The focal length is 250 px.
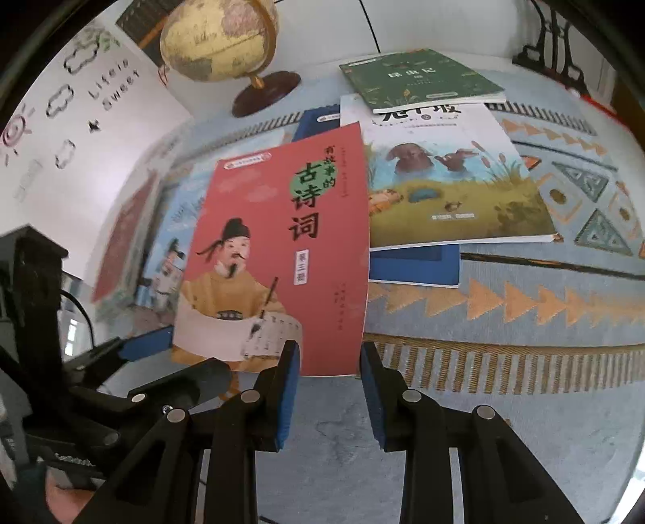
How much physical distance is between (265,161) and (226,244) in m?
0.098

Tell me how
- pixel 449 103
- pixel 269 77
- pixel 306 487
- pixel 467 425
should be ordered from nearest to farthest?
pixel 467 425 < pixel 306 487 < pixel 449 103 < pixel 269 77

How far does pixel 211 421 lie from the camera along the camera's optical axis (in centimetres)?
6.6

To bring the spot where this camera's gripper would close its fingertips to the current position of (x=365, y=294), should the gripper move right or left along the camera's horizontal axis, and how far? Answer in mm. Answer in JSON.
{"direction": "right", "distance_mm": 24}

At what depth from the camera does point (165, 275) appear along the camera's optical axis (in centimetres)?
24.2

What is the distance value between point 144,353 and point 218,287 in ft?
0.290

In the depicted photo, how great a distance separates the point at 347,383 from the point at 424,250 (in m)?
0.101

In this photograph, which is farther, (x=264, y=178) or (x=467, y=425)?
(x=264, y=178)

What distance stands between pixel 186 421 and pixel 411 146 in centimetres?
23.5

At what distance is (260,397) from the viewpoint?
2.95 inches

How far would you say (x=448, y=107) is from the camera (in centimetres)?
18.6

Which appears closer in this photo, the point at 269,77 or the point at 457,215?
the point at 457,215

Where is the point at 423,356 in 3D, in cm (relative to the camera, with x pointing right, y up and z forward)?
(6.0, -4.5, 13.8)

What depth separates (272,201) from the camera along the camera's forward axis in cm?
20.6

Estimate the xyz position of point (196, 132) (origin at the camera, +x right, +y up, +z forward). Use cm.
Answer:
(-27.4, 32.2, 40.8)

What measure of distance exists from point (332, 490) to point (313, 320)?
0.123 metres

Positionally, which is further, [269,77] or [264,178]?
[269,77]

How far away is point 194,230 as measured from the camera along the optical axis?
0.812 ft

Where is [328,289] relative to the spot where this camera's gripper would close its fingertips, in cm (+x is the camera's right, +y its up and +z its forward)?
(0.1, 3.3, 3.5)

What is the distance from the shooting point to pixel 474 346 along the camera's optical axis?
12.8 cm

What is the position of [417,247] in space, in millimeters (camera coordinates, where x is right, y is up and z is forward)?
(62, 24, 158)

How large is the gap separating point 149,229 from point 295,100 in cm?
30.6

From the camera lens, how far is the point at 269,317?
171 millimetres

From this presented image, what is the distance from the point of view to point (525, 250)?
0.430 feet

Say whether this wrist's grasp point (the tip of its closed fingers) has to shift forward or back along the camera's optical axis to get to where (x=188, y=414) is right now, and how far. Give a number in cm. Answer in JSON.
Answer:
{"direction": "back", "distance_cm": 6.6}

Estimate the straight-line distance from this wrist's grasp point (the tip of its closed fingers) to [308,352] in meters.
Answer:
0.028

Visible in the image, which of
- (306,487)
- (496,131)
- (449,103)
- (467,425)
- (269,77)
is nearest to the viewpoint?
(467,425)
